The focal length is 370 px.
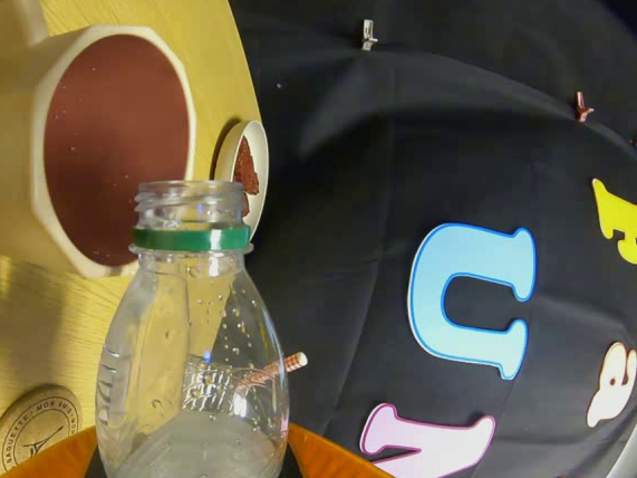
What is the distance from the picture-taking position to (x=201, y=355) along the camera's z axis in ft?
0.279

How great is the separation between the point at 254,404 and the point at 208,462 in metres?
0.024

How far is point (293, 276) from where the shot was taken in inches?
27.17

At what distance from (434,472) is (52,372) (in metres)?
0.703

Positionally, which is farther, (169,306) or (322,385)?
(322,385)

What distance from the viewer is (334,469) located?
3.80 inches

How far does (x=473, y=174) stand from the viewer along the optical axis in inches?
31.40

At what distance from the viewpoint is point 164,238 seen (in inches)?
3.39

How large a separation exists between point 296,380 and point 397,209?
1.416ft

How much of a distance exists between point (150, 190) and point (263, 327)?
0.054 meters

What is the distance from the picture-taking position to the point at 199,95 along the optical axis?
415 millimetres

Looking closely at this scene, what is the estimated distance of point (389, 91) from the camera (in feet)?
2.896

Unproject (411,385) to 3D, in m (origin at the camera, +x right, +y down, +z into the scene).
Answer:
(0.189, 0.294, 0.615)

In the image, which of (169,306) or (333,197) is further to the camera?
(333,197)

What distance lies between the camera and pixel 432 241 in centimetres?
72.1

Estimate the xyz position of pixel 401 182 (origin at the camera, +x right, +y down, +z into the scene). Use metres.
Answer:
(0.185, -0.140, 0.782)

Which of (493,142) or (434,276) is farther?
(493,142)
